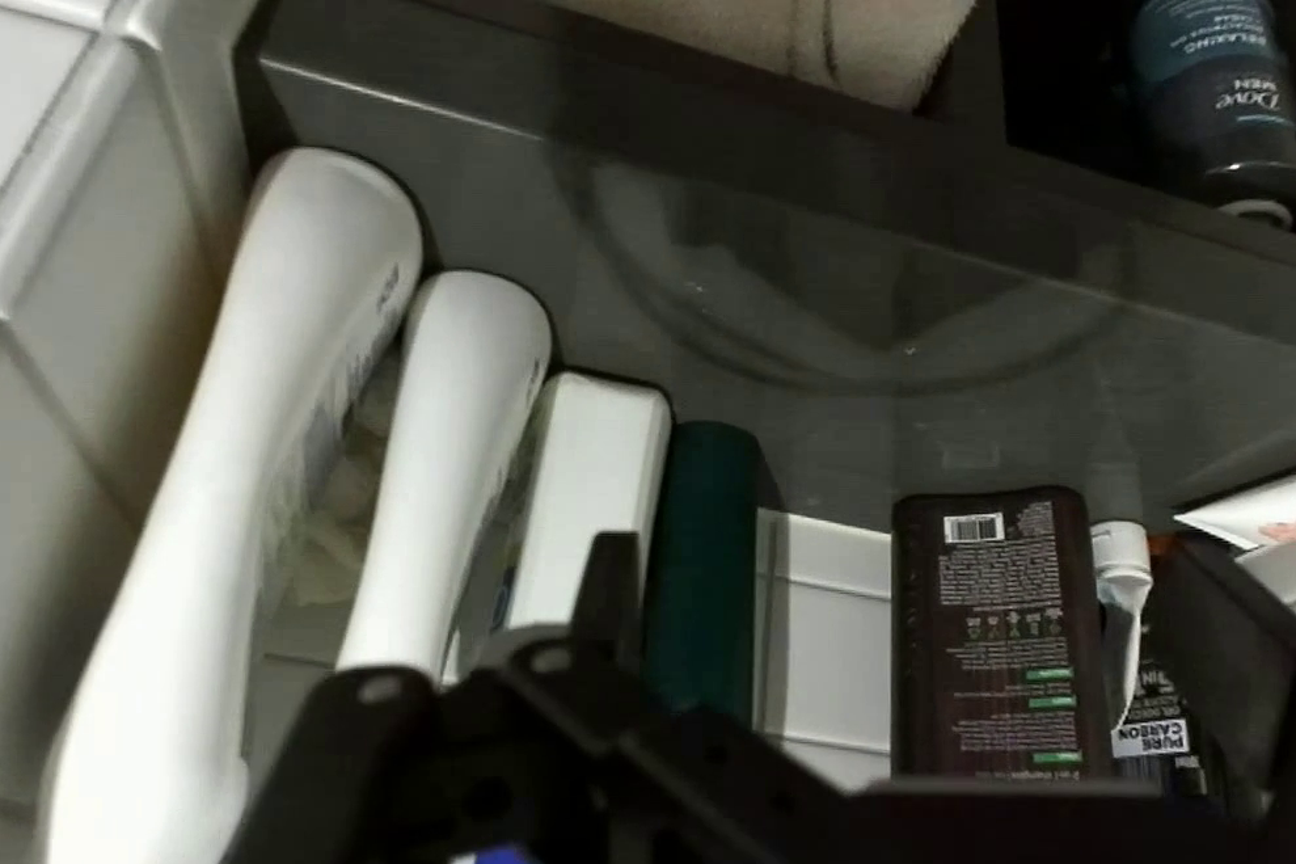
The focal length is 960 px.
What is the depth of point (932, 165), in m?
0.292
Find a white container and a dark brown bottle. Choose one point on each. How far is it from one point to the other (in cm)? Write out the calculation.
White container: at (586, 505), depth ≈ 34.0 cm
Dark brown bottle: at (999, 616), depth ≈ 39.5 cm
Difference across the image ≈ 16.9 cm
Depth difference = 39.5 - 34.0 = 5.5 cm
Total distance = √(difference across the image² + depth difference²) = √(16.9² + 5.5²) = 17.8 cm
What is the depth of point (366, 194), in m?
0.269
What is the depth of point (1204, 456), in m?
0.382
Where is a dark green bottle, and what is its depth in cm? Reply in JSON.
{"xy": [704, 577], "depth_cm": 35.6}
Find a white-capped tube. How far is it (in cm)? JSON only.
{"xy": [1119, 565], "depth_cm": 42.2}
